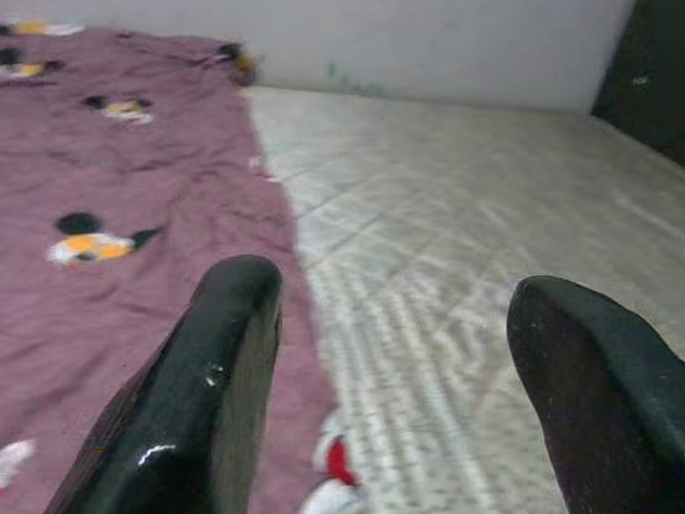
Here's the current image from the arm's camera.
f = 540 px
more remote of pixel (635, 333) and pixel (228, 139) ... pixel (228, 139)
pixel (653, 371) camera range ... 65 mm
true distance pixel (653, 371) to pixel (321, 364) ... 507 mm
